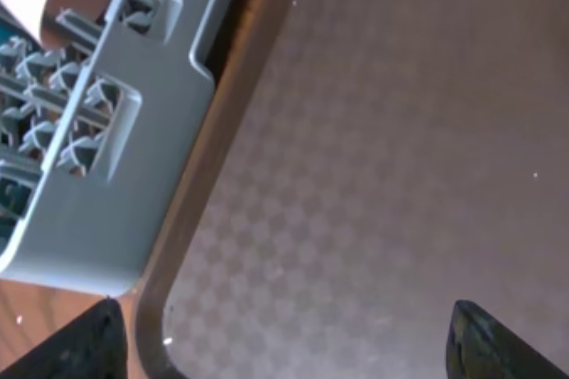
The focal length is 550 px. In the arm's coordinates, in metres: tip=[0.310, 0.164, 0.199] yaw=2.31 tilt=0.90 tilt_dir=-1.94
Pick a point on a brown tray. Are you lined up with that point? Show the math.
Brown tray: at (510, 132)
Where the gripper would land if lowered straight down: (486, 347)
Offset right in the picture ≈ 0.025 m
Offset up in the picture ≈ 0.106 m
Picture right, in the arm's axes = (cos(yaw), sin(yaw)) = (cos(2.31), sin(2.31)) = (-0.674, 0.739)
Picture up, in the arm's axes = (-sin(yaw), cos(yaw)) = (-0.739, -0.674)
Move = offset right × picture right + offset up × picture up = 0.025 × (-0.674, 0.739) + 0.106 × (-0.739, -0.674) = (-0.095, -0.053) m
Goal = tip + move = (0.310, 0.164) + (-0.095, -0.053) = (0.215, 0.111) m
Length of the move = √((-0.095)² + (-0.053)²) = 0.109 m
Lined up (within 0.02 m)? 0.109 ≥ 0.02, so no
